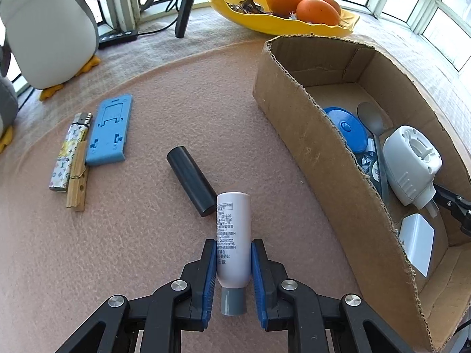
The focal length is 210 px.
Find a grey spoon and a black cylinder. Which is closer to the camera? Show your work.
Grey spoon: pixel (372, 122), depth ≈ 16.6 cm
Black cylinder: pixel (191, 180), depth ≈ 13.7 cm
Comparison: 13.7 < 16.6
Closer to the camera: black cylinder
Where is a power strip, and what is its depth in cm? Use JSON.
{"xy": [117, 37], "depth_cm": 21.7}
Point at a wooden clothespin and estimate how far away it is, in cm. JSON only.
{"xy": [77, 177], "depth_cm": 13.2}
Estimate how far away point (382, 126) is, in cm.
16.7
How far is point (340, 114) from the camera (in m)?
0.158
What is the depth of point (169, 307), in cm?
6.6
